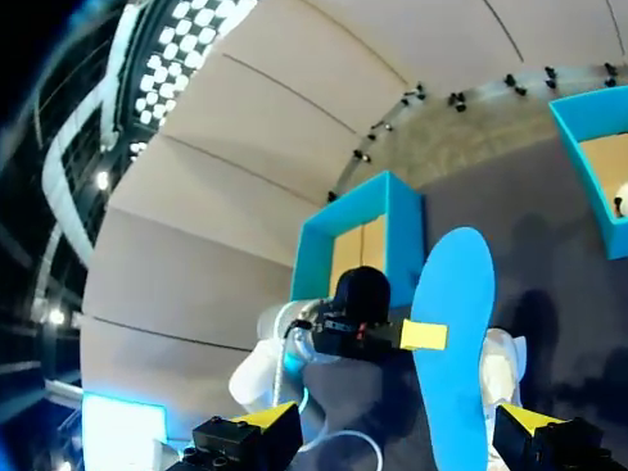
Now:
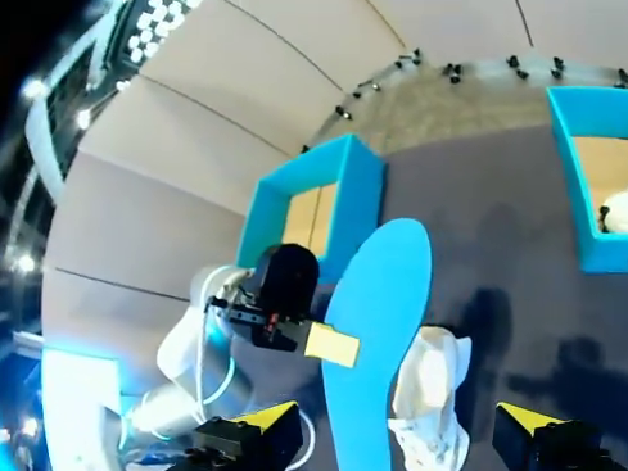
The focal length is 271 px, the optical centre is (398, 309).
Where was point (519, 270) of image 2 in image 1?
[556, 269]
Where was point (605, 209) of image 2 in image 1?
[618, 200]
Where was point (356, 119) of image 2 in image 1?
[375, 161]
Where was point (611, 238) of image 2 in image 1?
[627, 220]
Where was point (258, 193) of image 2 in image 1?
[303, 236]
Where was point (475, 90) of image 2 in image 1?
[481, 115]
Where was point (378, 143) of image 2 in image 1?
[405, 178]
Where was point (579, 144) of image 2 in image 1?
[586, 148]
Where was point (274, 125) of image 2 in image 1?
[298, 174]
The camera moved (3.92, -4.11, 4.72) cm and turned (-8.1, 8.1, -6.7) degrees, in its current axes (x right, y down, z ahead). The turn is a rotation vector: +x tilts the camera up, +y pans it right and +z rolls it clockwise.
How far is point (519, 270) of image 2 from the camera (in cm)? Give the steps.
Same point in image 1: (556, 269)
Lens distortion: too large to triangulate
Estimated depth ≈ 42.3 cm
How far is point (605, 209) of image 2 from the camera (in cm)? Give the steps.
Same point in image 1: (618, 200)
Lens distortion: too large to triangulate
Estimated depth ≈ 30.3 cm
